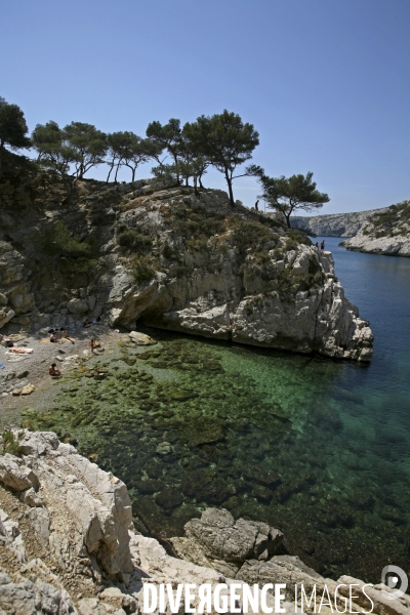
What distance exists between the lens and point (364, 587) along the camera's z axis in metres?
9.39

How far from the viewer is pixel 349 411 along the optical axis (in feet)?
65.9

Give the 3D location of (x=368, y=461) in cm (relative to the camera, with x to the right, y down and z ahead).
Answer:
(774, 731, 1589)

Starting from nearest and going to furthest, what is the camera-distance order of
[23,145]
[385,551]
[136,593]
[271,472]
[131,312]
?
[136,593] → [385,551] → [271,472] → [131,312] → [23,145]

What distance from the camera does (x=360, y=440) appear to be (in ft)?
57.2

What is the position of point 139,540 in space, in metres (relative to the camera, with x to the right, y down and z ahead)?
(-1.98, 7.08, 10.19)

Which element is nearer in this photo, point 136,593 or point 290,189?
point 136,593

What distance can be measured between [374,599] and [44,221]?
122 feet

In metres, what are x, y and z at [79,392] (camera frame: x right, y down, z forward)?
(-7.67, 5.16, 20.48)

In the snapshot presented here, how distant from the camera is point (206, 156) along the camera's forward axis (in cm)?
4278

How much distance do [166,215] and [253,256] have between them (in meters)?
10.8

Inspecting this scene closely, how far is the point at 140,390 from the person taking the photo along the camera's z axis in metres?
21.1

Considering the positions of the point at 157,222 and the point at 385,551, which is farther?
the point at 157,222

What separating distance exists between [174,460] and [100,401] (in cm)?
656

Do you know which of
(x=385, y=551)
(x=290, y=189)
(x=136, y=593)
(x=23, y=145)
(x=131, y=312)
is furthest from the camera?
(x=290, y=189)

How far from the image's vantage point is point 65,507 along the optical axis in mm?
7824

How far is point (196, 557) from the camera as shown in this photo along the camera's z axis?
10633mm

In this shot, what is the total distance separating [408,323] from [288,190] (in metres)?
21.6

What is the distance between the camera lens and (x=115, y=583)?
24.1 ft

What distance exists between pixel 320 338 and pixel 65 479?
23.9 m

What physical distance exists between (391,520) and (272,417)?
7.30 metres

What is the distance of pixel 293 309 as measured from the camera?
95.9ft
